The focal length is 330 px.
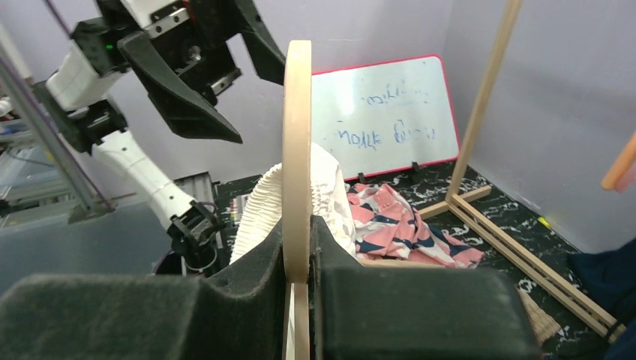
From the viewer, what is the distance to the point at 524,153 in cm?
80.2

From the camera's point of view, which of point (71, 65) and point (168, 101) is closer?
point (168, 101)

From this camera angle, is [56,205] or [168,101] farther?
[56,205]

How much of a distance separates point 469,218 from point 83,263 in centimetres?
87.2

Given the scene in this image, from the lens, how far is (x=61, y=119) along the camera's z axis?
0.530 m

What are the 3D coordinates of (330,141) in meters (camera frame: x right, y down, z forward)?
(0.031, -0.111, 0.866)

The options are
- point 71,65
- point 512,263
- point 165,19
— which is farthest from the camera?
point 512,263

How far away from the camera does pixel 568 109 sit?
0.684 metres

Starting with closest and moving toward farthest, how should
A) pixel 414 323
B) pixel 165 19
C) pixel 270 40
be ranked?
pixel 414 323 < pixel 165 19 < pixel 270 40

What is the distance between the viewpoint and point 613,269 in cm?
60.5

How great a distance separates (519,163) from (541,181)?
0.070m

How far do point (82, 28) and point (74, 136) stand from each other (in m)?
0.253

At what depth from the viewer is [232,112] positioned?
0.864 m

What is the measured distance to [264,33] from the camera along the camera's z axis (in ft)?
1.069

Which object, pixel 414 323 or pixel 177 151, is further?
pixel 177 151

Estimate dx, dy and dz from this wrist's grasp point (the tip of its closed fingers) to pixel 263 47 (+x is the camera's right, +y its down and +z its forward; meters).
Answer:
(-0.048, -0.154, 0.177)

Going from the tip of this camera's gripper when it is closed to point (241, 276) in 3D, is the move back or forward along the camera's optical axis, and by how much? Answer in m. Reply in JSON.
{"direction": "back", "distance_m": 0.072}

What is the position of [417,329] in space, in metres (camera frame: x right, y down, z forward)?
(0.009, 0.014, 0.030)

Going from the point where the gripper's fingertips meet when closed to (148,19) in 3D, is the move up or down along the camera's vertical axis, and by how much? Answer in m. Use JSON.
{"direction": "up", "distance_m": 0.161}

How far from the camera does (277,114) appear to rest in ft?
2.973

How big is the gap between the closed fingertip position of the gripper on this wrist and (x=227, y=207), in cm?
72.8

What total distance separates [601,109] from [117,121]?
0.921 meters

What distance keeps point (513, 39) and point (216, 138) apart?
78.0 centimetres

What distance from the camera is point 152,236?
75.8cm

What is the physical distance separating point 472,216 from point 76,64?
2.612ft

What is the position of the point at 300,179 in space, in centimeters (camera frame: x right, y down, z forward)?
(-0.5, -0.1, 8.3)

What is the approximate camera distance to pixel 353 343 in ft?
0.097
